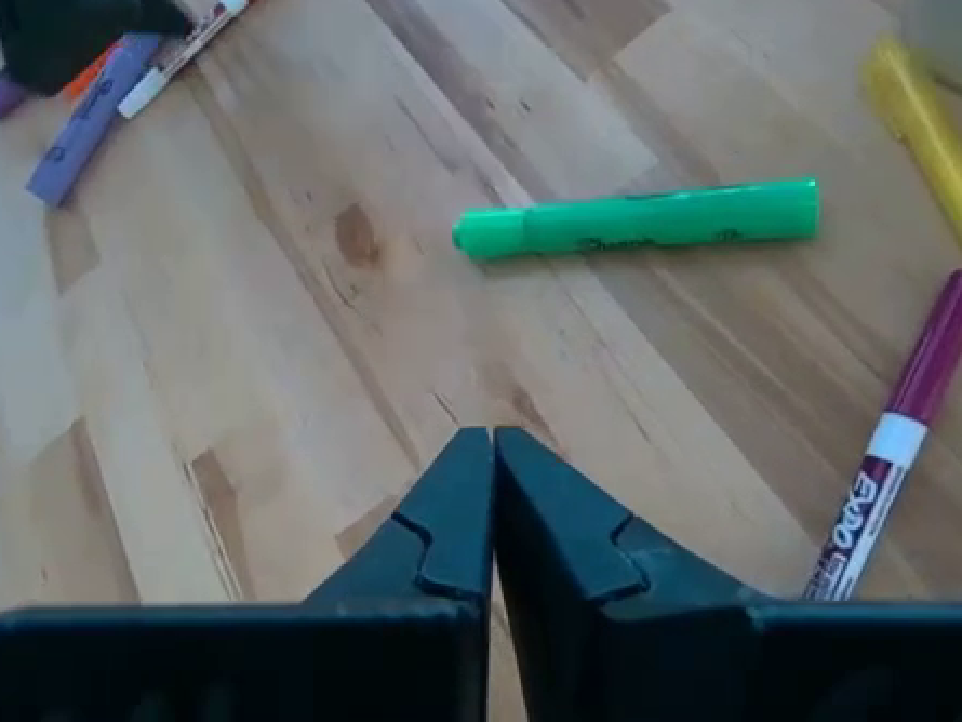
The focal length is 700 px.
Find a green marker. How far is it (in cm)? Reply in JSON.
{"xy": [751, 212], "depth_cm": 22.1}
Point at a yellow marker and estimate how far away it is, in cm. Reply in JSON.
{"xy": [900, 85], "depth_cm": 22.1}
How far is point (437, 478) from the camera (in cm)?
8.4
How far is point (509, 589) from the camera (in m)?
0.090
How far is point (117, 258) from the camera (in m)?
0.350
